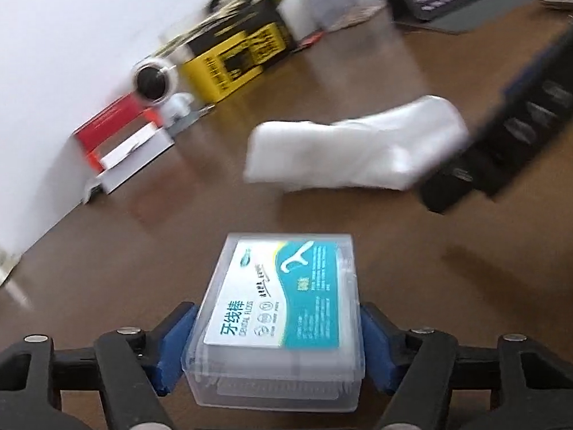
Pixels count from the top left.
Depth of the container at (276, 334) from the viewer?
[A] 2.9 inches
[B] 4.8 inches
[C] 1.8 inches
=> [B]
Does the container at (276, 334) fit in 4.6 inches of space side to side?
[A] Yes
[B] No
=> [A]
